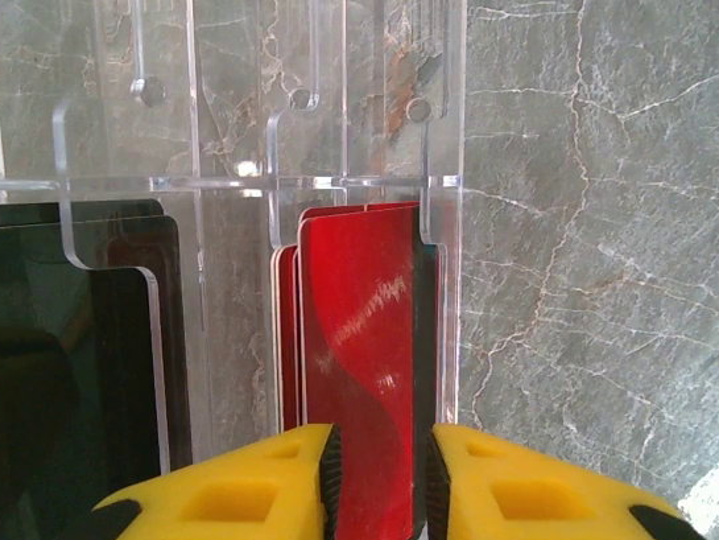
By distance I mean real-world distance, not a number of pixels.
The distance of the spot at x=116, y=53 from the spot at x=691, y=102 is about 159 mm.
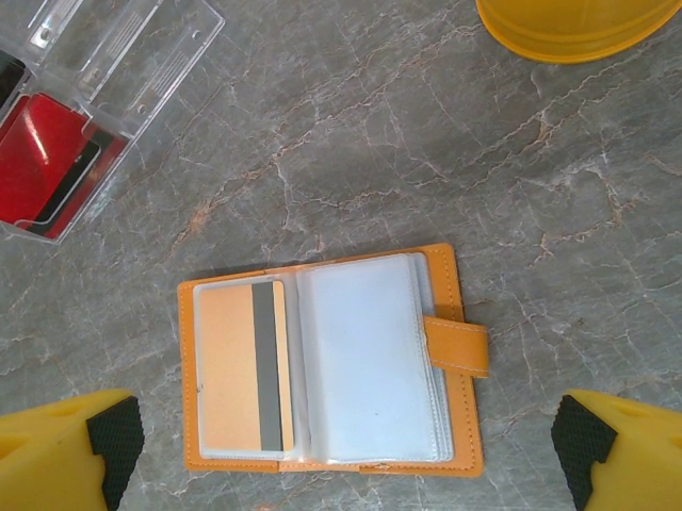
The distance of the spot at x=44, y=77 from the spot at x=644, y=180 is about 332 mm.
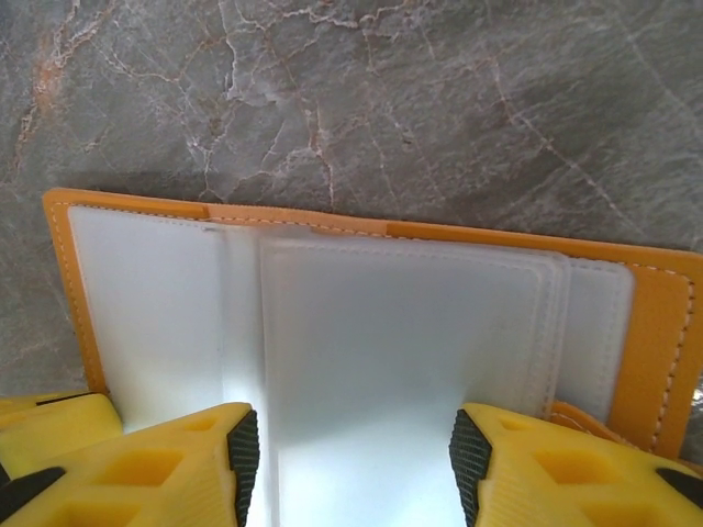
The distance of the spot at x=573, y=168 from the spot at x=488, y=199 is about 16 mm.
